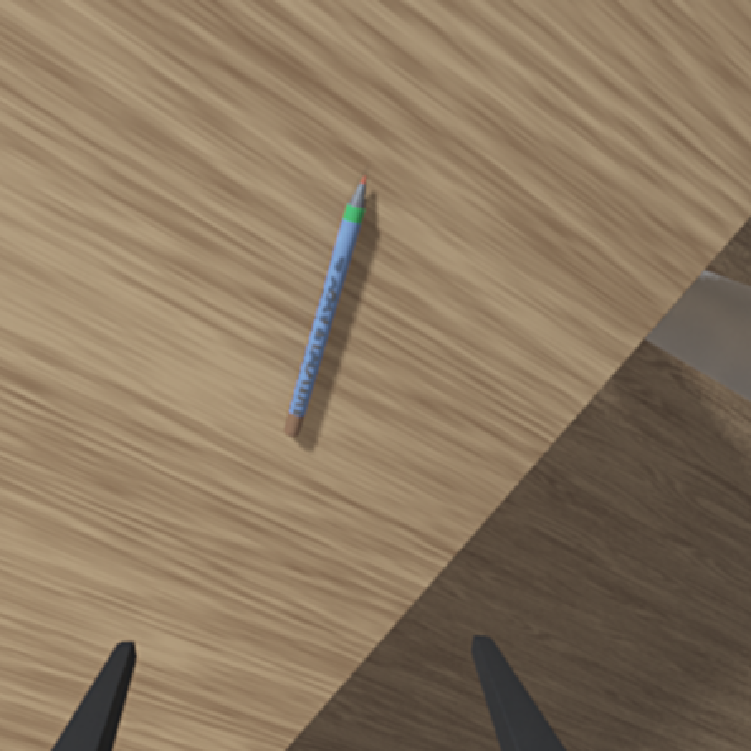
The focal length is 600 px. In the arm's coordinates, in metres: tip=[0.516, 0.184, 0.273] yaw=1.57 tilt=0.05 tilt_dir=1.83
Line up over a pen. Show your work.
Pen: pixel (326, 310)
Where the gripper would land: (280, 337)
Offset right in the picture ≈ 0.022 m
Offset up in the picture ≈ 0.016 m
Picture right, in the arm's axes = (cos(yaw), sin(yaw)) = (cos(1.57), sin(1.57)) = (0.001, 1.000)
Picture up, in the arm's axes = (-sin(yaw), cos(yaw)) = (-1.000, 0.001)
Move = offset right * picture right + offset up * picture up = 0.022 * (0.001, 1.000) + 0.016 * (-1.000, 0.001) = (-0.016, 0.022) m
Goal = tip + move = (0.516, 0.184) + (-0.016, 0.022) = (0.500, 0.206) m
Length of the move = sqrt((-0.016)^2 + 0.022^2) = 0.027 m
Lined up already (within 0.02 m)? 0.027 >= 0.02, so no
